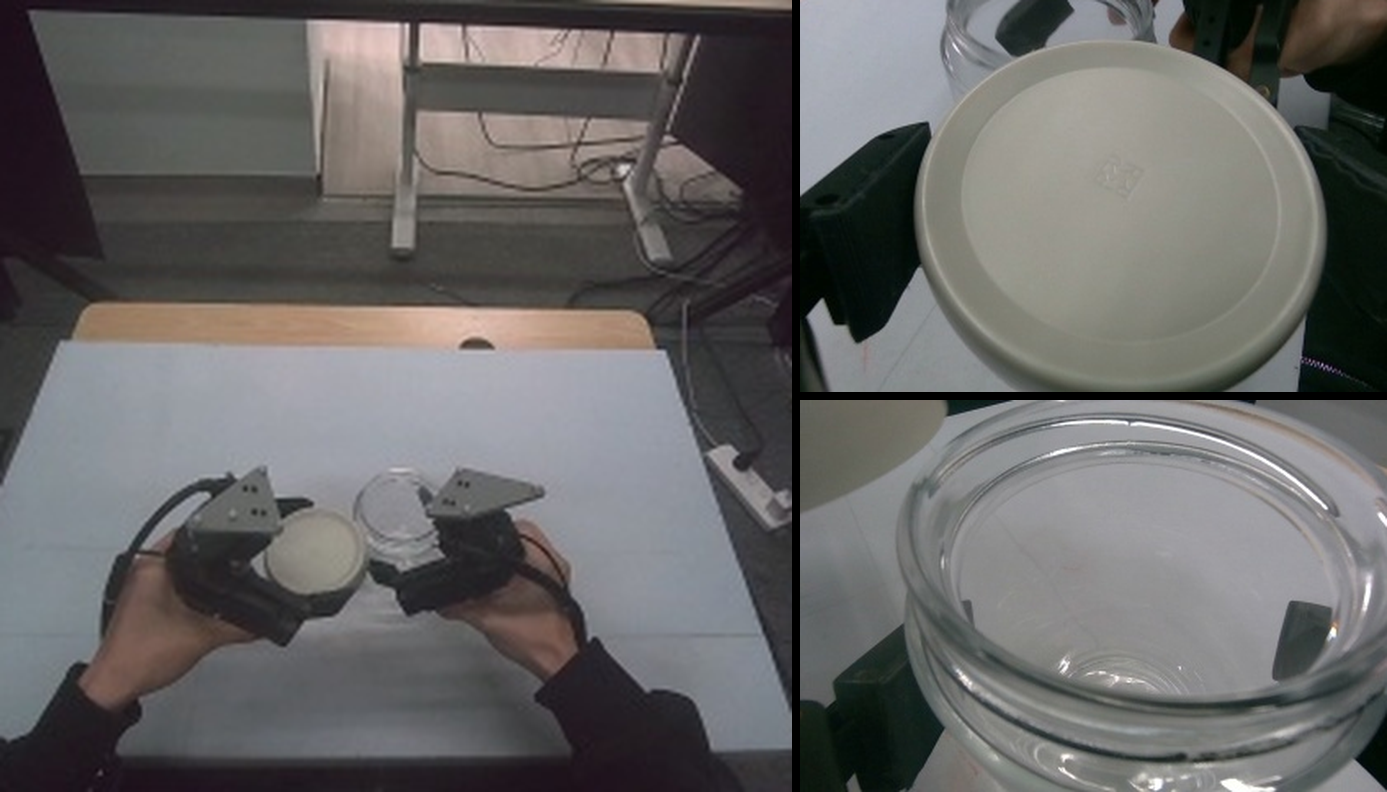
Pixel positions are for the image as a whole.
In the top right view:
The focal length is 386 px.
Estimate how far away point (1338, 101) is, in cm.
33.9
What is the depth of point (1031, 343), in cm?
6.0
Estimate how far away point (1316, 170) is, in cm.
7.9
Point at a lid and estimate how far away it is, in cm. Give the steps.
Location: (1121, 209)
Endpoints: (915, 216), (1324, 216)
Size in pixels = 1324 − 915 = 409 px
Actual size ≈ 7.5 cm
Distance from the camera = focal length × actual size ÷ size in pixels = 386 × 7.5 ÷ 409 = 7.1 cm
